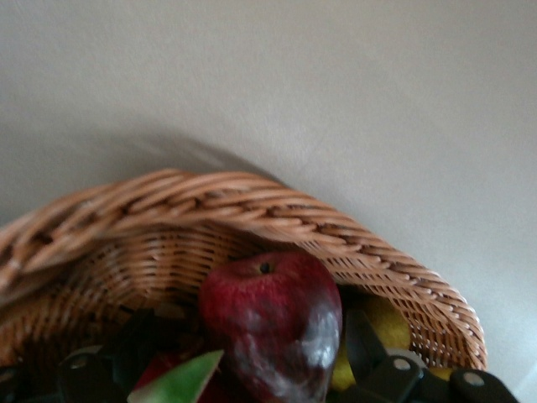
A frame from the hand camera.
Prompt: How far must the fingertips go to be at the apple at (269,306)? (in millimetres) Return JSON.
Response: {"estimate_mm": 26}

